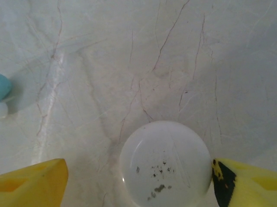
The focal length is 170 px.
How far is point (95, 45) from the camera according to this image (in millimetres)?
114

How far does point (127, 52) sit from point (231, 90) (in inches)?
2.87

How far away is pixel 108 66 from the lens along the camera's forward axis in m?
0.11

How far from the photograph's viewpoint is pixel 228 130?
0.353 ft

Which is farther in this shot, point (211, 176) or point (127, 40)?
point (127, 40)

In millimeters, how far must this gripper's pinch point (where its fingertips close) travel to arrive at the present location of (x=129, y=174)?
10

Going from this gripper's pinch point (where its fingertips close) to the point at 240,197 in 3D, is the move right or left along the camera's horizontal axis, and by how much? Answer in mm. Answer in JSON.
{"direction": "right", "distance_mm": 41}

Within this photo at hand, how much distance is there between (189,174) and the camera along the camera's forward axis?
0.08m

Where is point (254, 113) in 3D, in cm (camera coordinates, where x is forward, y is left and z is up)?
(11.0, -7.7, -0.6)

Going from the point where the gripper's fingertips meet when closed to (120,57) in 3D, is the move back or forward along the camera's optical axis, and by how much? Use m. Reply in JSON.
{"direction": "forward", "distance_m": 0.020}

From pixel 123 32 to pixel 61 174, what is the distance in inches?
3.72

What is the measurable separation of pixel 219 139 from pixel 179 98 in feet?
0.12

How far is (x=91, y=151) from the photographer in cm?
10.3

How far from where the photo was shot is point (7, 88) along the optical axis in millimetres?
101

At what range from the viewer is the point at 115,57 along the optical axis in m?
0.11

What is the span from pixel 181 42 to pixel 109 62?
51 mm

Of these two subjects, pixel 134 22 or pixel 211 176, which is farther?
pixel 134 22

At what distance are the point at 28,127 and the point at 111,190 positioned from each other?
0.211ft

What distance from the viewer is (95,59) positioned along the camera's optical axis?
0.368ft

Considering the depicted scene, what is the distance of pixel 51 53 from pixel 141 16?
66 millimetres

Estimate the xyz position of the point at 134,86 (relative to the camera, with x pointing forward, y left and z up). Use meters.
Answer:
(0.110, 0.001, 0.012)

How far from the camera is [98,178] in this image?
0.332ft

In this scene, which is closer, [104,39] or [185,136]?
[185,136]

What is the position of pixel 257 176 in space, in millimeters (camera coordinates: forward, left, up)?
(69, -50, -30)

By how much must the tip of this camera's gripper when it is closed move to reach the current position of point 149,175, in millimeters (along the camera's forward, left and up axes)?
(-10, -5, 0)
